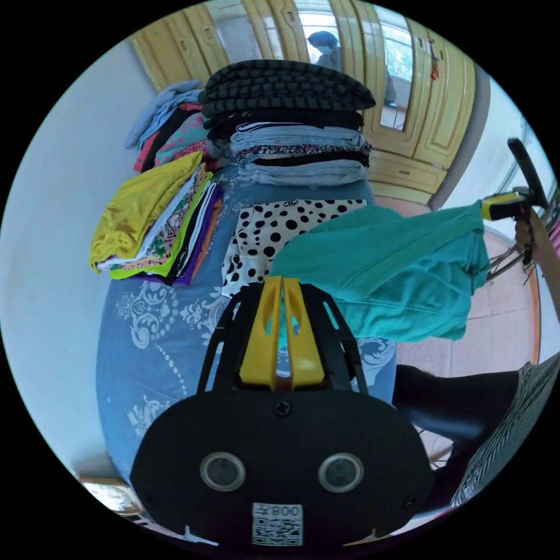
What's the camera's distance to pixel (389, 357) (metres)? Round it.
About 0.51 m.
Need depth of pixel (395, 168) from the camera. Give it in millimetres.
About 1428 mm.
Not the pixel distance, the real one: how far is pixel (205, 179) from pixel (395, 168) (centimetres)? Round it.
About 216 cm.
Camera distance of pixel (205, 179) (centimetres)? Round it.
About 66 cm.
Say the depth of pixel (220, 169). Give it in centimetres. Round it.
About 97 cm.
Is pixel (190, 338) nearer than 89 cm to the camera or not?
Yes.
